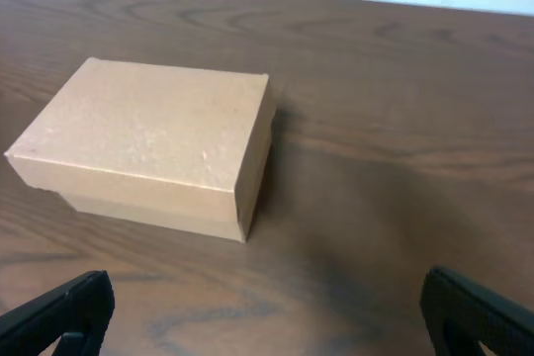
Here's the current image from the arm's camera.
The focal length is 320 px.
Along the camera's viewing axis, the box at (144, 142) is 259 mm out.
With respect to the gripper tips, the lateral displacement of the box is 97 mm to the left.
